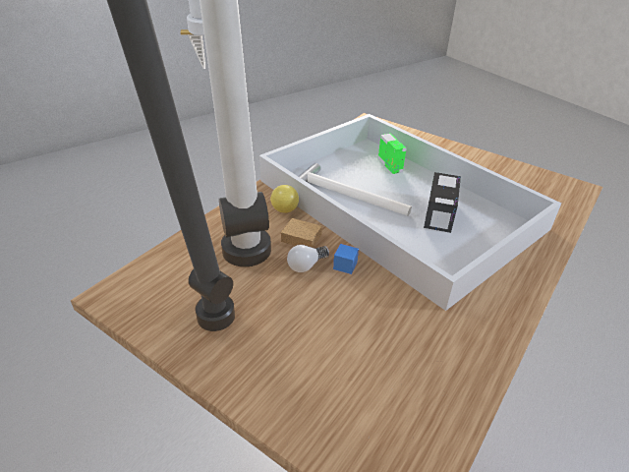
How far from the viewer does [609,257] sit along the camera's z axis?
2522 mm

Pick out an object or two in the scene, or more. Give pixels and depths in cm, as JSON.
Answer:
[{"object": "hammer", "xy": [353, 191], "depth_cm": 119.9}, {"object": "box", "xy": [442, 203], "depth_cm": 107.0}, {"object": "ball", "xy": [284, 199], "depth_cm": 111.8}]

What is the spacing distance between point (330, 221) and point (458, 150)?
0.550m

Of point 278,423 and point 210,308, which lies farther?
point 210,308

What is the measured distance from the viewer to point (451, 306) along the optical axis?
934 mm

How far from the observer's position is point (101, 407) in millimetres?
1786

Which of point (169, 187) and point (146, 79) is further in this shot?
point (169, 187)

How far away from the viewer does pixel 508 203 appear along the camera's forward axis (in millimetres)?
1178

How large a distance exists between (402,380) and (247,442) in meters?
1.082

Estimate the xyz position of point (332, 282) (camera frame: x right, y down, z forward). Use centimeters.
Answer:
(3.7, 9.4, 97.9)

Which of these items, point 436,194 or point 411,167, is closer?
point 436,194

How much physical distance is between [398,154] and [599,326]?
1488 millimetres

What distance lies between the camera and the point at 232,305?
34.62 inches

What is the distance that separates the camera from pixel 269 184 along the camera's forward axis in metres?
1.247

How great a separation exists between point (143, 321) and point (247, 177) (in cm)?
32.7

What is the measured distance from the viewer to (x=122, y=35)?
1.752 ft

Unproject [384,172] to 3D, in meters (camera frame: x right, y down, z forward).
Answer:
(0.191, -0.172, 1.315)

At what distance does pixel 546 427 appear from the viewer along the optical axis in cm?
176.1
